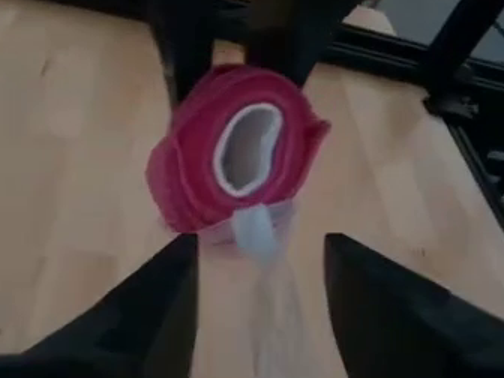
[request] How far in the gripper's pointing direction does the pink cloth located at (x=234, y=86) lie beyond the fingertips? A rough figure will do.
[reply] 29 mm
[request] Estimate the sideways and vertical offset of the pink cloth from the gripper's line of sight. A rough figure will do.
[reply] 5 mm to the left / 33 mm up
